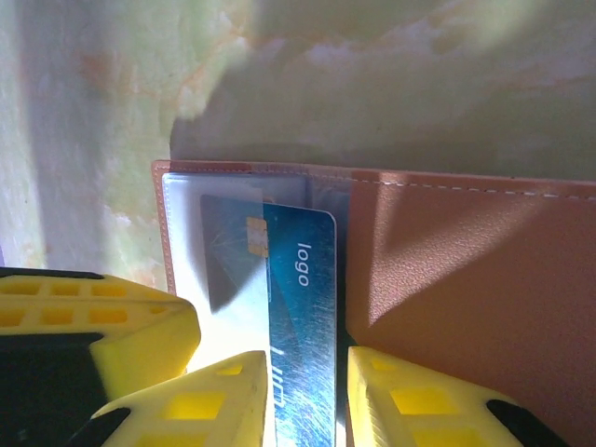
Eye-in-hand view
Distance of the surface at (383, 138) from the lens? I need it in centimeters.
about 8.8cm
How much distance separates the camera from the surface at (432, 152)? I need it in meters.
about 0.081m
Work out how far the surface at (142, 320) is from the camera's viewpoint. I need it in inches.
about 4.1in
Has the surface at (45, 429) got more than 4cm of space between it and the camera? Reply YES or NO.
YES
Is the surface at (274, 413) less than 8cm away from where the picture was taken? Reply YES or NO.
NO
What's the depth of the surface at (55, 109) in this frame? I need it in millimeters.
about 234mm
